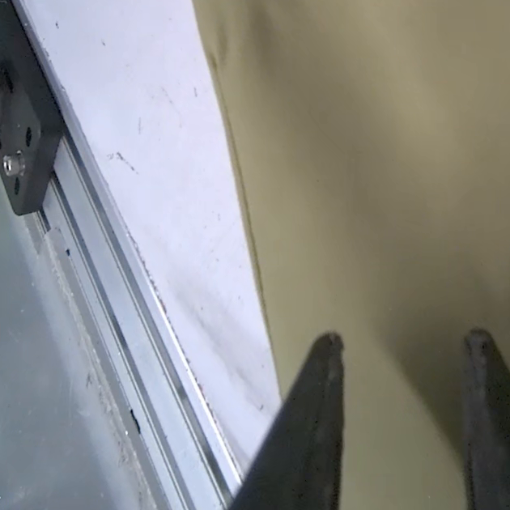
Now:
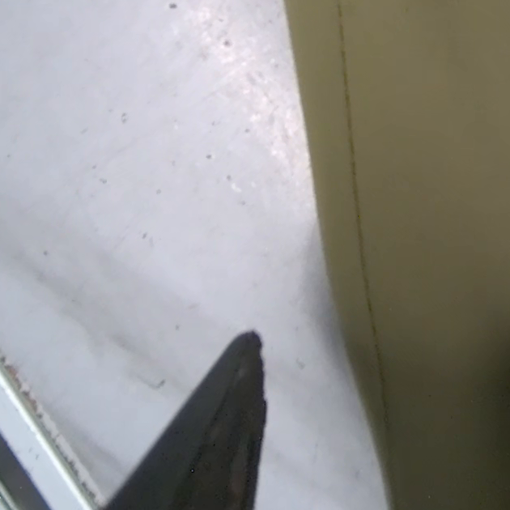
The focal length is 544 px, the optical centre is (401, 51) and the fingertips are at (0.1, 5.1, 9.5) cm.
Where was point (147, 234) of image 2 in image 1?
[240, 296]
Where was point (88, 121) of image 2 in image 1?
[205, 220]
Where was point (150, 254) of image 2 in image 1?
[243, 310]
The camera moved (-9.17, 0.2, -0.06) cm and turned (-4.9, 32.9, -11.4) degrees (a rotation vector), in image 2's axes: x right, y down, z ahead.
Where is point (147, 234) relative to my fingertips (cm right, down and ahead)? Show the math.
In image 1: (240, 296)
Lens distortion: small
With the camera's turn undone = (240, 296) rotated by (4.9, -32.9, 11.4) degrees = (-288, 254)
Shift in x = -288 - 147 = -435 px
Pixels from centre = -288 - 401 = -689 px
Depth = (focal length × move right - pixels from centre × move ahead) / shift = (544 × (-9.17) - (-689) × (-0.06)) / (-435) = (-4988.48 - 41.34) / (-435) = -5029.82 / (-435) = 11.6 cm
Right of the camera ≈ -5.4 cm
Down from the camera ≈ 3.6 cm
From the fingertips = (right, down, depth) - fingertips = (-5.4, 3.6, 11.6) - (0.1, 5.1, 9.5) = (-5.5, -1.5, 2.1) cm
Between the fingers? no
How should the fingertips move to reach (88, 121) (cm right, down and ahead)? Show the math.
In image 1: (205, 220)
Lens distortion: small
With the camera's turn undone = (205, 220) rotated by (4.9, -32.9, 11.4) degrees = (-348, 143)
Shift in x = -348 - 88 = -436 px
Pixels from centre = -348 - 401 = -749 px
Depth = (focal length × move right - pixels from centre × move ahead) / shift = (544 × (-9.17) - (-749) × (-0.06)) / (-436) = (-4988.48 - 44.94) / (-436) = -5033.42 / (-436) = 11.5 cm
Right of the camera = (x - centre x) × depth / focal length = (88 - 401) × 11.5 / 544 = -6.6 cm
Down from the camera = (y - centre y) × depth / focal length = (121 - 51) × 11.5 / 544 = 1.5 cm
From the fingertips = (right, down, depth) - fingertips = (-6.6, 1.5, 11.5) - (0.1, 5.1, 9.5) = (-6.7, -3.6, 2.0) cm
Between the fingers? no
